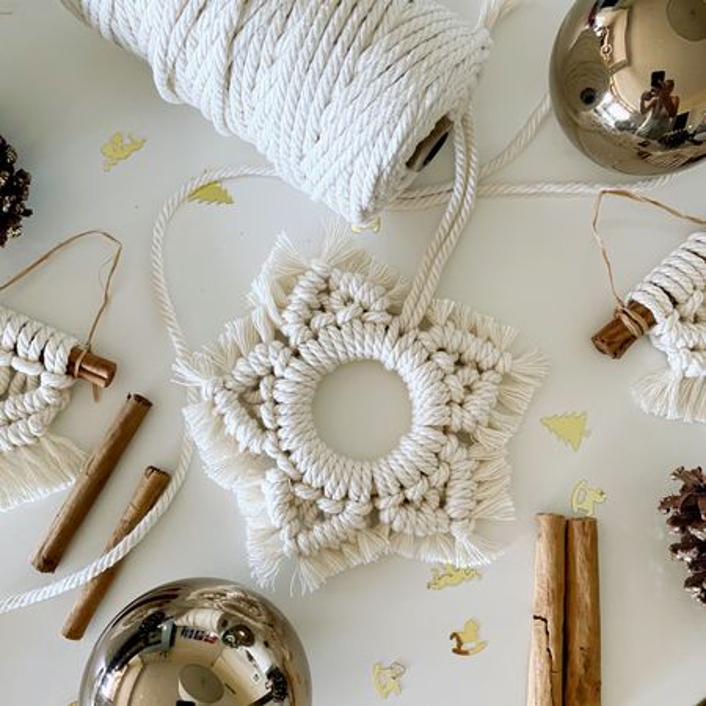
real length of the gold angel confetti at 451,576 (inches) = 0.8
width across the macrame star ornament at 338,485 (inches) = 4.9
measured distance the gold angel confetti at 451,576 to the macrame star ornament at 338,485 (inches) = 2.3
